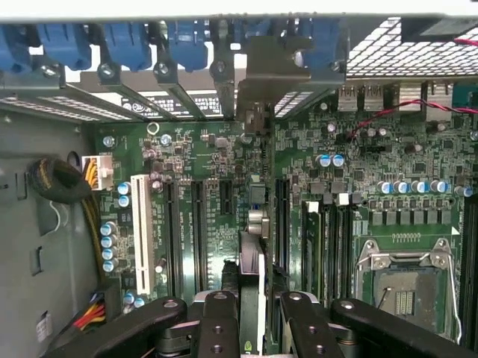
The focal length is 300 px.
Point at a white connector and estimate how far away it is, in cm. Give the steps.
Pixel: (101, 177)
Edge pixels: (97, 156), (97, 189)
Size in pixels = 189 - 156 = 33 px
Real size ~ 2.2 cm
Depth = focal length * real size / size in pixels = 300 * 2.2 / 33 = 20.0 cm
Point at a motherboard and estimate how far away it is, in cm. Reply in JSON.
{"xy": [362, 208], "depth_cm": 22.0}
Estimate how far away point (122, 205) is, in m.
0.21
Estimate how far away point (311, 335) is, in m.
0.08
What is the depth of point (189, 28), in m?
0.09
